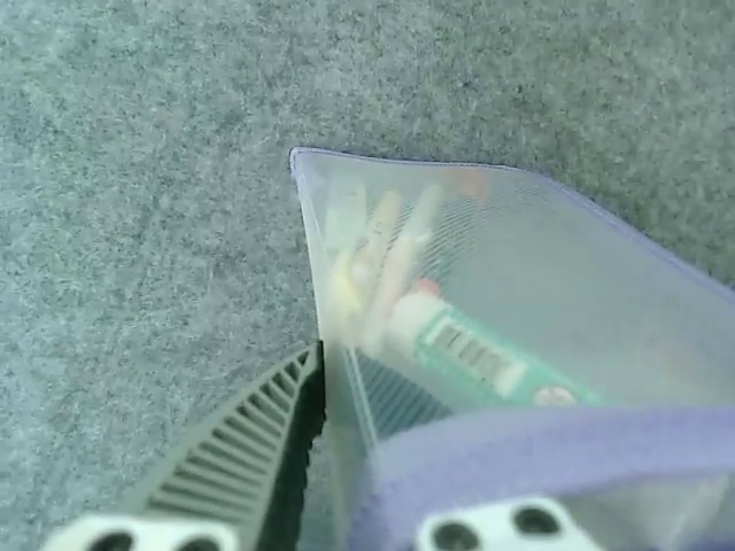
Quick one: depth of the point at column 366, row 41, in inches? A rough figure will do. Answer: Maybe 10 inches.
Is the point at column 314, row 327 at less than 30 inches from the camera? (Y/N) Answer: Y
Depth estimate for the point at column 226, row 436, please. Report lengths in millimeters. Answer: Maybe 97 millimeters.
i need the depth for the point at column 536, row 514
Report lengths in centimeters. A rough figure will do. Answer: Approximately 7 centimeters.
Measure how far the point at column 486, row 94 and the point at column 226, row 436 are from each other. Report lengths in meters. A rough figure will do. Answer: About 0.23 meters apart.
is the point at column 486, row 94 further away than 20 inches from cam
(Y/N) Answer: N
